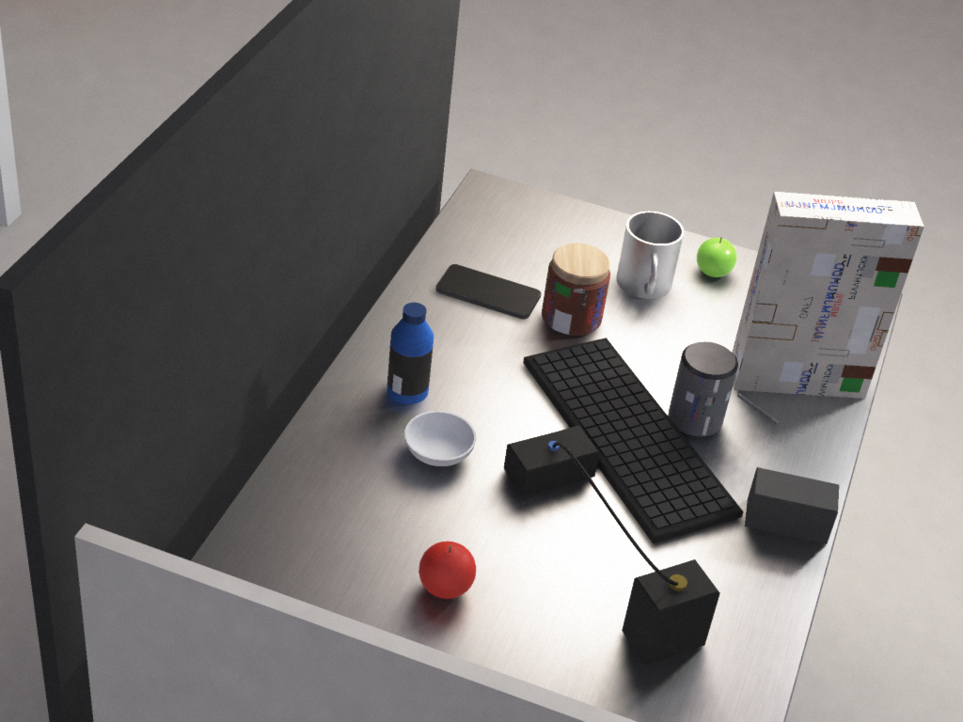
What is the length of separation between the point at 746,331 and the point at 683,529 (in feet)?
1.062

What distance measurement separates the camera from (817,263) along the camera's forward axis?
79.50 inches

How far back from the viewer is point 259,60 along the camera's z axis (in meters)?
1.712

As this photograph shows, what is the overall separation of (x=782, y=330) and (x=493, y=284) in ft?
1.414

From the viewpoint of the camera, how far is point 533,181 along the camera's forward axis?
3.639 meters

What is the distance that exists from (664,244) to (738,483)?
1.298ft

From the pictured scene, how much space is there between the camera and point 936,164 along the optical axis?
387.0 cm

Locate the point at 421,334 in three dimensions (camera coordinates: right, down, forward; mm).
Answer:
(-76, -34, 2011)

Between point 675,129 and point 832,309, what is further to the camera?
point 675,129

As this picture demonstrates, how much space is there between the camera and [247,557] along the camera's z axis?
1.843 m

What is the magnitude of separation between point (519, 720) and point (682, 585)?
34.8 cm

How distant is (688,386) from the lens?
6.660 feet

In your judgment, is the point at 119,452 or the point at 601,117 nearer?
the point at 119,452

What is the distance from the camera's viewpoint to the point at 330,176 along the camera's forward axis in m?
2.043

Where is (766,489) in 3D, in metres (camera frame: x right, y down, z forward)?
(0.350, 0.158, 1.931)

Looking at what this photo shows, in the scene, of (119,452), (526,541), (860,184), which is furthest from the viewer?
(860,184)

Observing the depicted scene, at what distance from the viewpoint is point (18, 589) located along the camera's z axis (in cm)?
258.0
